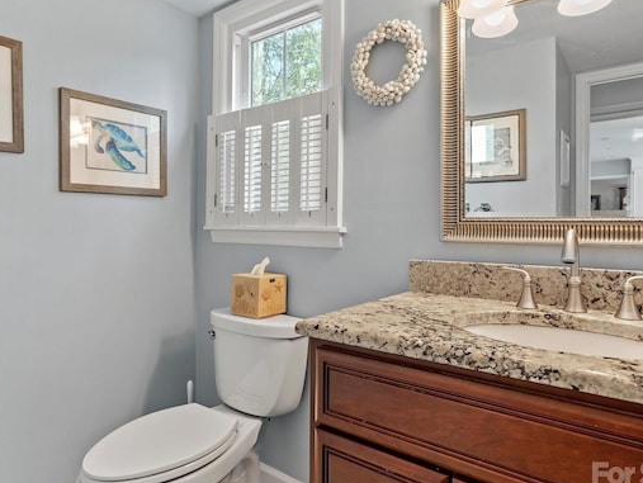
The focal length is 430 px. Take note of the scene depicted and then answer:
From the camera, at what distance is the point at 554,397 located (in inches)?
25.8

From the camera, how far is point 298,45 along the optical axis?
1852mm

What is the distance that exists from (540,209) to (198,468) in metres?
1.25

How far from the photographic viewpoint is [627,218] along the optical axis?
3.53 feet

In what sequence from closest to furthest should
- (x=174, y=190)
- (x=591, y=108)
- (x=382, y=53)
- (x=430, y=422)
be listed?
1. (x=430, y=422)
2. (x=591, y=108)
3. (x=382, y=53)
4. (x=174, y=190)

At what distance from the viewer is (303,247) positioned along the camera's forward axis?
1.74 metres

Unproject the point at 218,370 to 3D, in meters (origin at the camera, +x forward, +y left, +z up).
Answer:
(1.70, 0.41, -0.51)

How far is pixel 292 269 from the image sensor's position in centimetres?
178

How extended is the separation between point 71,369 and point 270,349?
837 mm

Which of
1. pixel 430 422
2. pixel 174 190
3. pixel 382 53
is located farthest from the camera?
pixel 174 190

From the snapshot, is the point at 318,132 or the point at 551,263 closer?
the point at 551,263

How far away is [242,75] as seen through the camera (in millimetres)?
2052

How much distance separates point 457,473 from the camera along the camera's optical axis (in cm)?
74

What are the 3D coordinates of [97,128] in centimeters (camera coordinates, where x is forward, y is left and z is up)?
(176, 94, 47)

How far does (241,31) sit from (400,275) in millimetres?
1395

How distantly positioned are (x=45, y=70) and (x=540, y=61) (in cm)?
173

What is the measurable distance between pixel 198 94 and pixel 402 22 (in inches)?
45.9

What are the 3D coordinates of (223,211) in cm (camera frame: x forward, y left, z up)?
(200, 46, 14)

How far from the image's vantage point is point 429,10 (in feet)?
4.51

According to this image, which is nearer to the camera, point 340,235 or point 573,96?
point 573,96

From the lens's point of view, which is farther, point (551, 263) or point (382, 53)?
point (382, 53)

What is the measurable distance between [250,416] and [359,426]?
0.93m

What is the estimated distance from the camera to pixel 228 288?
6.66ft
